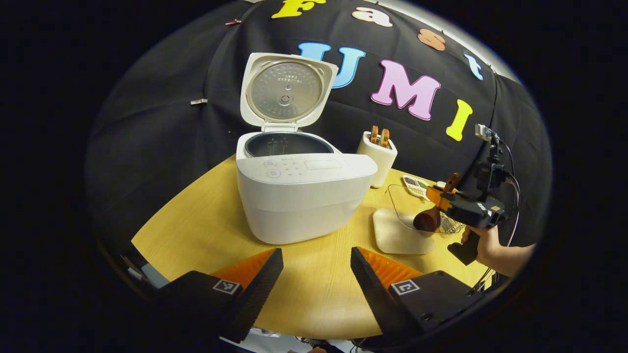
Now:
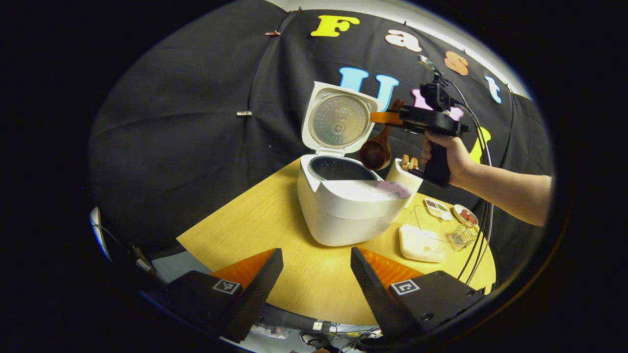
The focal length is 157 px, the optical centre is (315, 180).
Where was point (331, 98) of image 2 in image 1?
[272, 66]
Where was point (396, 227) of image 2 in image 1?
[369, 212]
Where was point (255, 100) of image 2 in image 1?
[210, 87]
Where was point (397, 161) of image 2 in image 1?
[366, 134]
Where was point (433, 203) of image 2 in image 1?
[413, 181]
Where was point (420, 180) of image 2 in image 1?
[394, 154]
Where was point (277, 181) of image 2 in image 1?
[225, 168]
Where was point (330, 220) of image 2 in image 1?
[258, 212]
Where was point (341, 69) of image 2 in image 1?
[300, 45]
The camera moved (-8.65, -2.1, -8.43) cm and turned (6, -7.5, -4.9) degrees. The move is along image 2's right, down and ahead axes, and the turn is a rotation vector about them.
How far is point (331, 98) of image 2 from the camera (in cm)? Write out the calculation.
Same point in image 1: (272, 66)
Lens distortion: too large to triangulate
Estimated depth ≈ 39.9 cm
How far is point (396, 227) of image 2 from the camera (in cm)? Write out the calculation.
Same point in image 1: (369, 212)
Lens distortion: too large to triangulate
Estimated depth ≈ 47.4 cm
